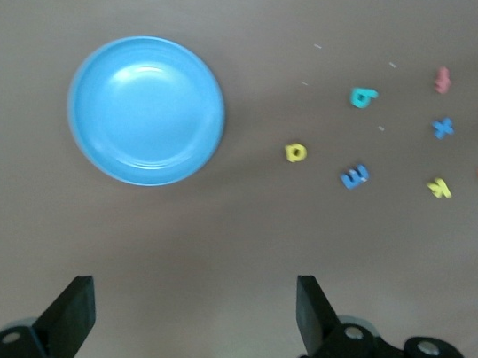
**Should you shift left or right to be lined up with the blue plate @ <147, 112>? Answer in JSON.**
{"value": "left"}

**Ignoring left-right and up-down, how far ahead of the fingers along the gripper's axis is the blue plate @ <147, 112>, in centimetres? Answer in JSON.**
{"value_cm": 30.9}

